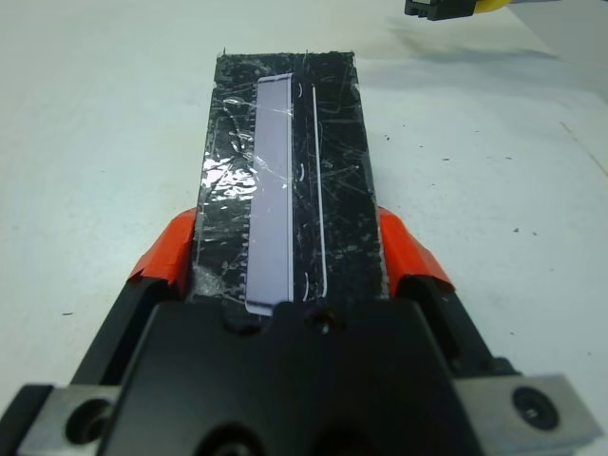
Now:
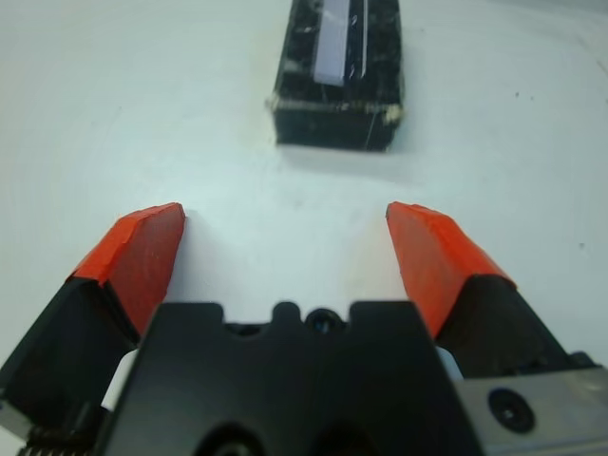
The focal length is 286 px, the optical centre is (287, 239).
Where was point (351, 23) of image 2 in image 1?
[297, 184]
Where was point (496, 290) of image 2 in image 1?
on the gripper
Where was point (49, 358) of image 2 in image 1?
on the gripper
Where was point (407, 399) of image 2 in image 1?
on the gripper
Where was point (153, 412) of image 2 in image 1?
on the gripper
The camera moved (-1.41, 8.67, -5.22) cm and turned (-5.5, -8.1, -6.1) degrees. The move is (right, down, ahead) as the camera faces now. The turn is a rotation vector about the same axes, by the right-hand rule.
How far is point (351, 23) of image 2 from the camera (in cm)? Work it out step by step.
Same point in image 1: (297, 184)
Lens distortion: small
Corrected for the turn = (297, 184) rotated by (5.5, 8.1, 6.1) degrees = (346, 157)
Parallax in y = 157 − 23 = 134 px
Pixels from centre = 157 − 239 = -82 px
Depth = (focal length × move down − pixels from centre × move ahead) / parallax = (286 × 8.67 − (-82) × (-5.22)) / 134 = (2479.62 − 428.04) / 134 = 2051.58 / 134 = 15.3 cm
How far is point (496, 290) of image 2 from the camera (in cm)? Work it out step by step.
Same point in image 1: it moves with the camera, so can't triangulate
Depth ≈ 7.1 cm
